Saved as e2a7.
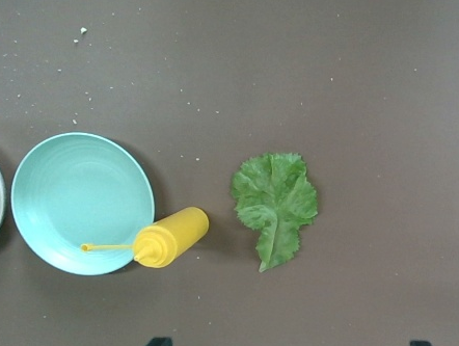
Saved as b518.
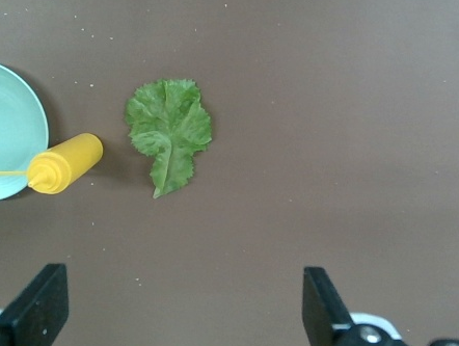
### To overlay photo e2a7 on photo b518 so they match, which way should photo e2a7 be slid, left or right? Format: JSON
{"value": "left"}

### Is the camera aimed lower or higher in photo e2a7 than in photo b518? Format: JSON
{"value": "higher"}

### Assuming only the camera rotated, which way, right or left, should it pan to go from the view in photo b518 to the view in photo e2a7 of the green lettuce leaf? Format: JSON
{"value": "left"}

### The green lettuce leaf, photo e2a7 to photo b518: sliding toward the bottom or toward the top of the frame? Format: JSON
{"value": "toward the top"}

